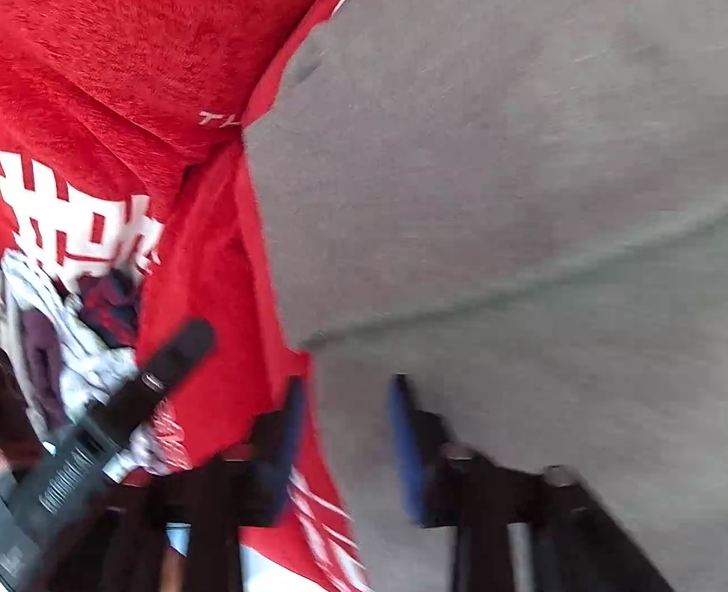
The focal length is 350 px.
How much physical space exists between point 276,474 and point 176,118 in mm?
312

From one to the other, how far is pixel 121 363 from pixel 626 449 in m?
0.728

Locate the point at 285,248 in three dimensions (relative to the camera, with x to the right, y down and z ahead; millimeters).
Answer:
(-40, -25, 174)

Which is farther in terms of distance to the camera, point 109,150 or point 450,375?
point 109,150

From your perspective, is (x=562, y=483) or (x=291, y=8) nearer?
(x=562, y=483)

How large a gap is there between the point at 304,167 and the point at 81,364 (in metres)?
0.648

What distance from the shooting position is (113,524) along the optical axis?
0.051 m

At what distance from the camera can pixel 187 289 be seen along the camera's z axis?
36.5 cm

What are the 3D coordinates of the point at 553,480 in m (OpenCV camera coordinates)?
(0.045, 0.043, 0.064)

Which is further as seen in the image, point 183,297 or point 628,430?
point 183,297

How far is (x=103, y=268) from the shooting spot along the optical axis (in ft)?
1.499

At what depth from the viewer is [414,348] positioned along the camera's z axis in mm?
129

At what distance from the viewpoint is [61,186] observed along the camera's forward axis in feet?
0.892

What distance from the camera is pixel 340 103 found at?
5.79 inches

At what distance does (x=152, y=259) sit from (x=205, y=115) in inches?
9.75

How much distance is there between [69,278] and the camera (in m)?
0.450

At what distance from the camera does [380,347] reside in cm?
14.0
